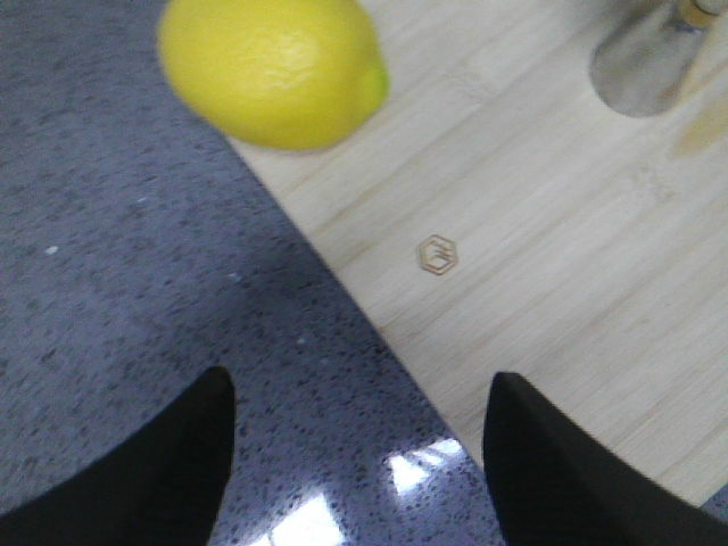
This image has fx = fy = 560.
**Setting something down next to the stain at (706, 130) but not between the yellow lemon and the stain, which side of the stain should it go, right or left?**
right

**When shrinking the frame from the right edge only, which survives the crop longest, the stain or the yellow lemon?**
the yellow lemon

